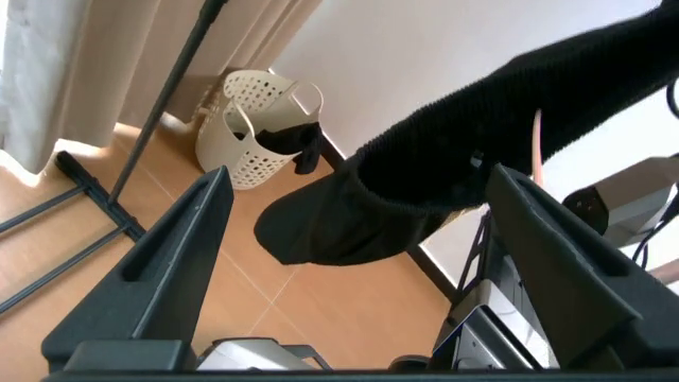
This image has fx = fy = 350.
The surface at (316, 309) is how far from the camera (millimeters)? 1378 mm.
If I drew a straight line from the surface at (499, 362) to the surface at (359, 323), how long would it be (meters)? 1.086 m.
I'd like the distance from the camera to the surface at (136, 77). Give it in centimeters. 96.1 cm.
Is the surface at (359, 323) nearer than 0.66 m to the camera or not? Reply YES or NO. NO.
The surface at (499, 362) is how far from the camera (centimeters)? 44.9 cm.
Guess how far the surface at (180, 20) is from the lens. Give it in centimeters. 86.3 cm.
